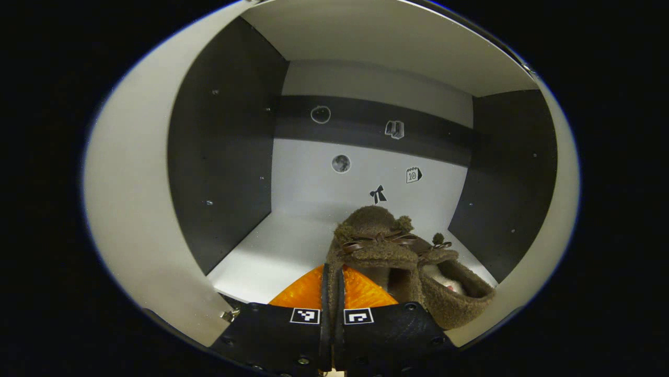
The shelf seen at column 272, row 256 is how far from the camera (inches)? 10.1in
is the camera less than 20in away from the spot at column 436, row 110 yes
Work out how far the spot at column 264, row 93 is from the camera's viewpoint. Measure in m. 0.246m
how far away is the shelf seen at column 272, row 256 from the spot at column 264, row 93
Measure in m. 0.340m
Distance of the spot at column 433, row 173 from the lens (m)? 0.360m
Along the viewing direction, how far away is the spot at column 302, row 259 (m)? 0.263m
